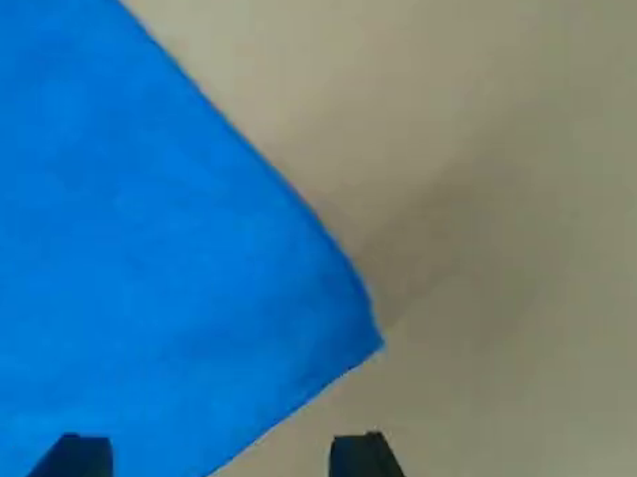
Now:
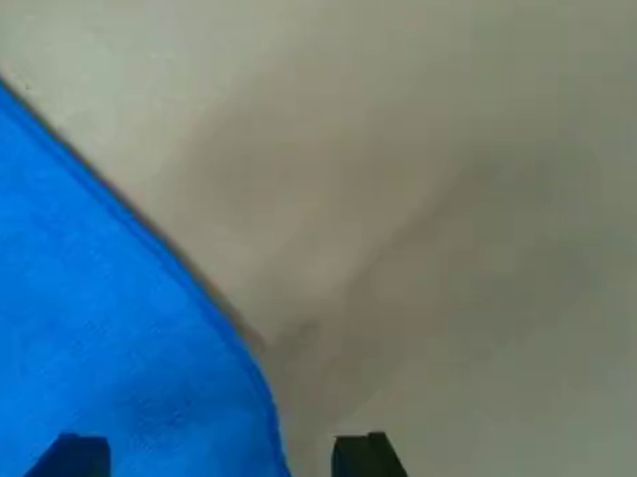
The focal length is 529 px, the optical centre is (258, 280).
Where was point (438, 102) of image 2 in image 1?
[470, 113]
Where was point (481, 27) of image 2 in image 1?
[496, 68]
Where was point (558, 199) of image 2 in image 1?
[542, 172]
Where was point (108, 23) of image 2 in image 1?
[274, 65]
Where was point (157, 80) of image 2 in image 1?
[301, 99]
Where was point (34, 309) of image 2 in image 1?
[212, 242]
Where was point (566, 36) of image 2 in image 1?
[546, 74]
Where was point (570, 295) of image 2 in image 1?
[550, 233]
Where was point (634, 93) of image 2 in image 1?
[587, 107]
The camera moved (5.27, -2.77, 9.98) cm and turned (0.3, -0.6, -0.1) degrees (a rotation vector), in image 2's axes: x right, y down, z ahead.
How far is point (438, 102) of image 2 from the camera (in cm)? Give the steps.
Match in image 1: (470, 113)
Lens distortion: small
Corrected for the turn = (470, 113) rotated by (-0.3, 0.6, 0.1) degrees = (476, 116)
Parallax in x = 476 - 438 = 38 px
Pixels from centre = 476 - 258 = 218 px
Depth = (focal length * move right - pixels from centre * move ahead) / parallax = (529 * 5.27 - 218 * 9.98) / 38 = (2787.83 - 2175.64) / 38 = 612.19 / 38 = 16.1 cm
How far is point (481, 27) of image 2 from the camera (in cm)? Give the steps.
Match in image 1: (496, 68)
Lens distortion: small
Corrected for the turn = (496, 68) rotated by (-0.3, 0.6, 0.1) degrees = (503, 71)
Parallax in y = 71 - 27 = 44 px
Pixels from centre = 71 - 280 = -209 px
Depth = (focal length * move down - pixels from centre * move ahead) / parallax = (529 * (-2.77) - (-209) * 9.98) / 44 = (-1465.33 - (-2085.82)) / 44 = 620.49 / 44 = 14.1 cm
